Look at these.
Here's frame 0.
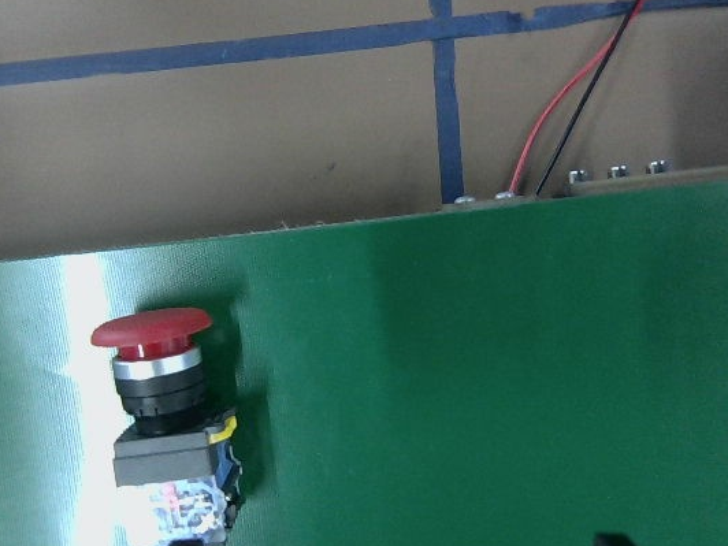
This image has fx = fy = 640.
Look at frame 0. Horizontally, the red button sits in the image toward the left.
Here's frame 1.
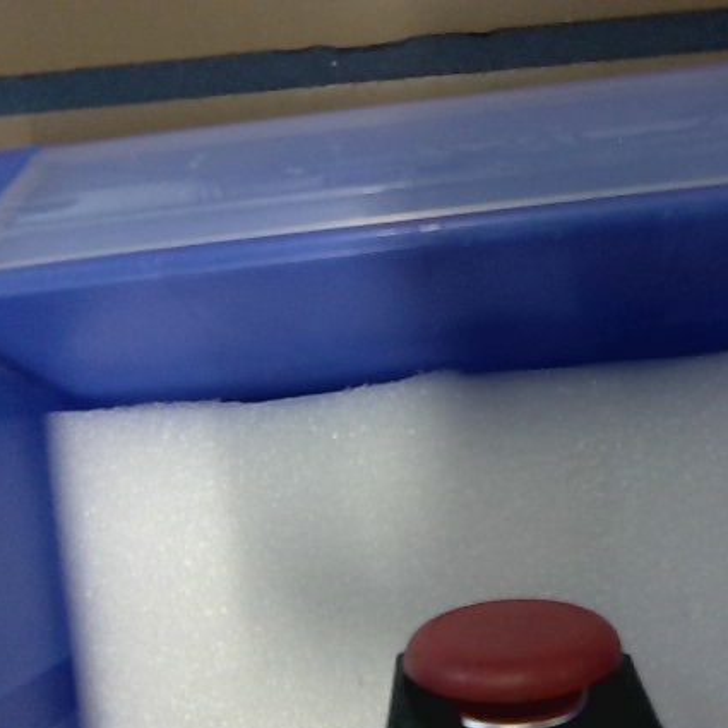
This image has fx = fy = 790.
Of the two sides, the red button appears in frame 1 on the right.
